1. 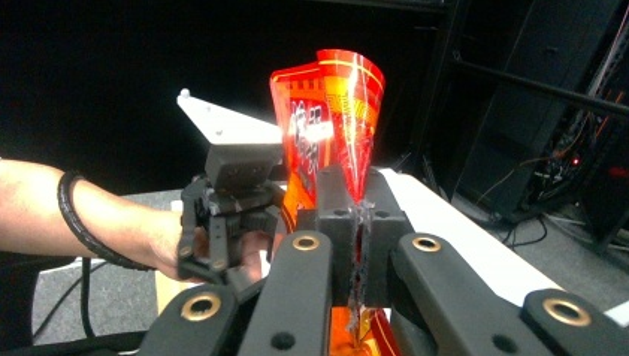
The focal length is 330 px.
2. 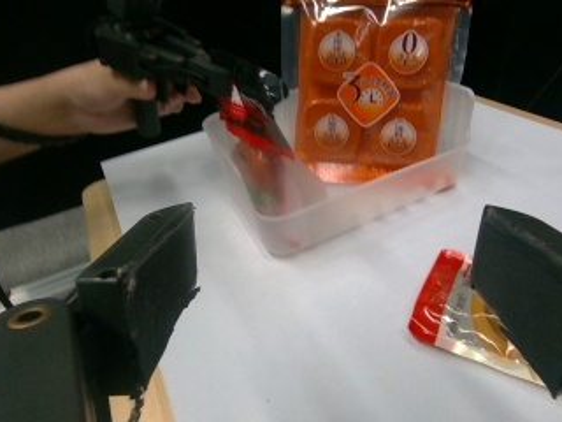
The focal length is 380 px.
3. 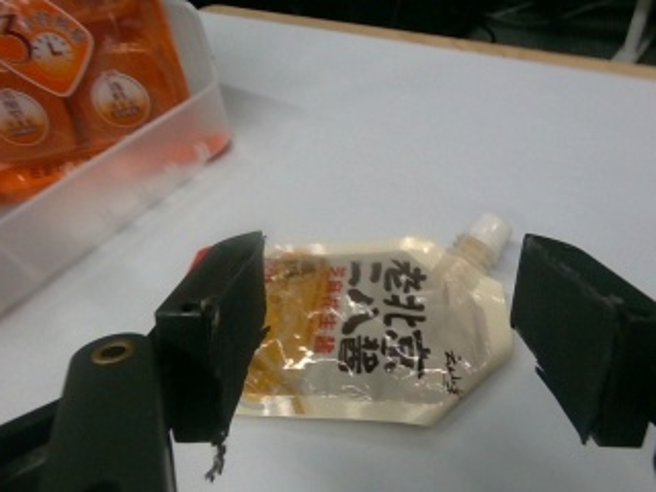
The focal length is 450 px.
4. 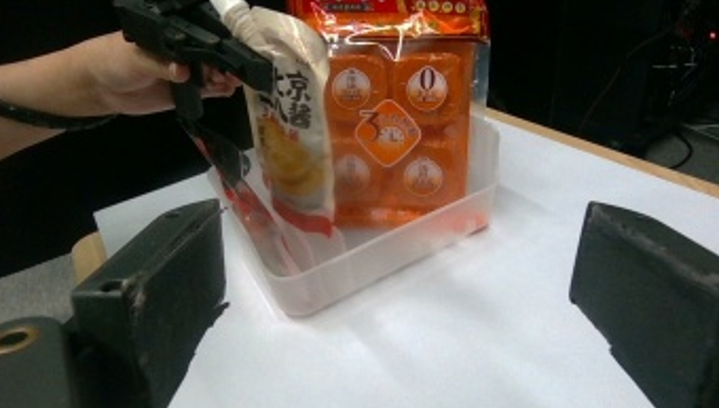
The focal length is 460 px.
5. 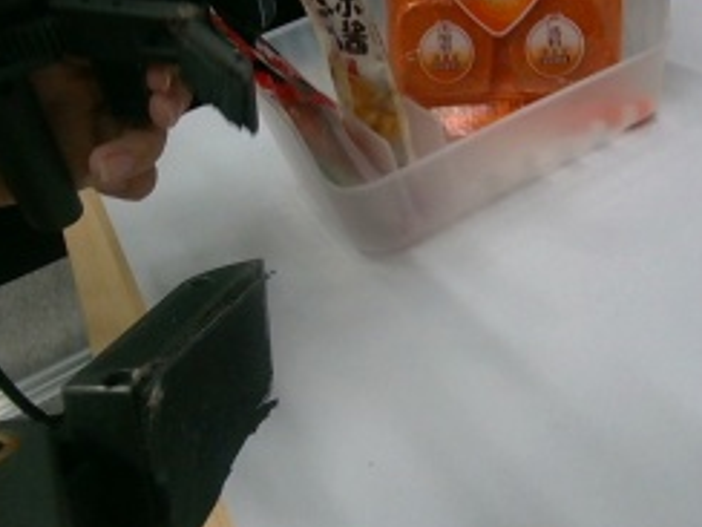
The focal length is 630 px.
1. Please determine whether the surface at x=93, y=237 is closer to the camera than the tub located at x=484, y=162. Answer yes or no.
No.
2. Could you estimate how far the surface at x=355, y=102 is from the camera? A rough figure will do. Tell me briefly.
Roughly 33 cm from the viewpoint.
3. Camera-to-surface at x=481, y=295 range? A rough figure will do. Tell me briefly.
30 cm.
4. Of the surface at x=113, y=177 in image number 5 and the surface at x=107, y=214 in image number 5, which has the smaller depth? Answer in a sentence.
The surface at x=113, y=177 in image number 5 is closer.
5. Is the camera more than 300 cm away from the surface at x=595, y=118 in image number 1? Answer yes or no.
No.
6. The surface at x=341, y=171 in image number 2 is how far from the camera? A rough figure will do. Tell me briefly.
Somewhere near 41 cm.
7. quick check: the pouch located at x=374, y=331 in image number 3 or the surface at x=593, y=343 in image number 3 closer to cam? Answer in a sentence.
The nearer one is the surface at x=593, y=343 in image number 3.
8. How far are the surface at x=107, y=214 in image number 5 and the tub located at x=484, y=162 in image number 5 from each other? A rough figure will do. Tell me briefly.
About 29 cm.
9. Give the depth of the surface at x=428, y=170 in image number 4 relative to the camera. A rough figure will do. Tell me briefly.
Approximately 42 cm.
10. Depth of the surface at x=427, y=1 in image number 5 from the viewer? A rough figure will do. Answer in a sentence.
The surface at x=427, y=1 in image number 5 sits about 39 cm away.
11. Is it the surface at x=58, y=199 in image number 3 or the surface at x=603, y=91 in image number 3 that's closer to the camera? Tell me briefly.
Going with the surface at x=58, y=199 in image number 3.
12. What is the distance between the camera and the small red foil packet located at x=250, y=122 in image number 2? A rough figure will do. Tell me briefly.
31 cm, roughly.
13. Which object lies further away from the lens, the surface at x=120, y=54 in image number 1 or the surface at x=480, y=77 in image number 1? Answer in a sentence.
The farther one is the surface at x=480, y=77 in image number 1.
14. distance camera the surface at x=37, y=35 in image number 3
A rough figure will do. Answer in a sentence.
Its depth is about 28 cm.
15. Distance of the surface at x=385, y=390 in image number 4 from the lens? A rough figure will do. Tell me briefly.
Approximately 30 cm.
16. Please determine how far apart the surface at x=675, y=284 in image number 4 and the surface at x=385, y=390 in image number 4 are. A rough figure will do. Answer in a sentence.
It's about 26 cm.
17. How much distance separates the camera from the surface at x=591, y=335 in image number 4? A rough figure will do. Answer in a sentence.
It's about 32 cm away.
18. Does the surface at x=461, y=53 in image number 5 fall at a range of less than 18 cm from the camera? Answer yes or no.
No.
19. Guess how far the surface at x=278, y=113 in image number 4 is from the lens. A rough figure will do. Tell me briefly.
31 cm from the camera.
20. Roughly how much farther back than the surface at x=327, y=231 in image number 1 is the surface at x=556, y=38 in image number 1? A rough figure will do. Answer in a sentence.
The gap is 122 cm.
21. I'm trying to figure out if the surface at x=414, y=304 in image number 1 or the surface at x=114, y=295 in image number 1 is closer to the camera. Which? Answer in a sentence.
It's the surface at x=414, y=304 in image number 1.
